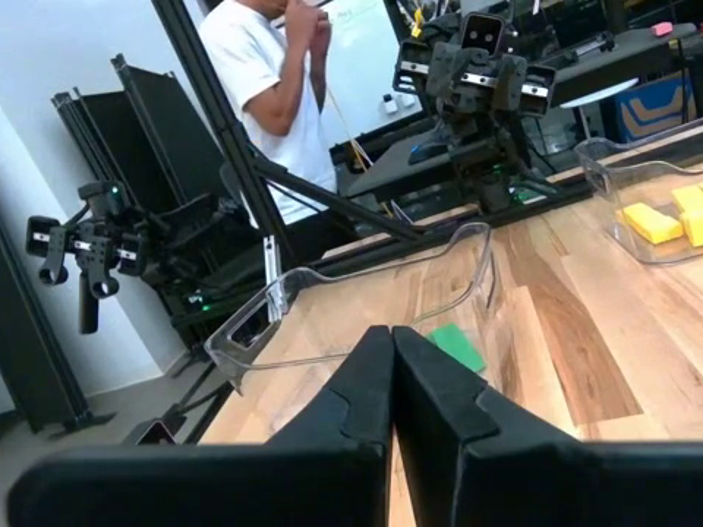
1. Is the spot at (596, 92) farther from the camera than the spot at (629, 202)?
yes
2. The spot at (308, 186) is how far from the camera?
775 mm
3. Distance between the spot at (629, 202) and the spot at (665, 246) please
164 mm
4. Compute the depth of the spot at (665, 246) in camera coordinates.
483 mm
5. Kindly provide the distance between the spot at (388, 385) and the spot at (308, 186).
718 mm
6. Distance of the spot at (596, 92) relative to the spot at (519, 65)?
651 mm
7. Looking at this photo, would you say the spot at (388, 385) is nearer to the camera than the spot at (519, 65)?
yes
